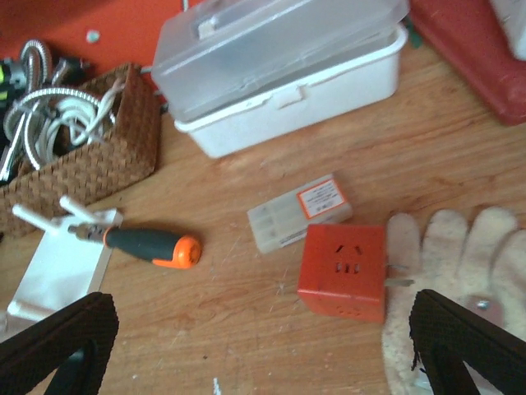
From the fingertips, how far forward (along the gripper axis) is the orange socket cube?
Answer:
Around 10.7 centimetres forward.
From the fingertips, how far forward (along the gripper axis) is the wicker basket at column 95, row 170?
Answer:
Around 30.3 centimetres forward.
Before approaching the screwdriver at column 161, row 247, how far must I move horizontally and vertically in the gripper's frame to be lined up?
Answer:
Shift 10.7 centimetres left and 12.4 centimetres down.
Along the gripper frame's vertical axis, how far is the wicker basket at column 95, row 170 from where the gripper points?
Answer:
Shift 8.2 centimetres down.
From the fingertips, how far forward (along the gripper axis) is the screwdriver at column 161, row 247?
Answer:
Around 19.9 centimetres forward.
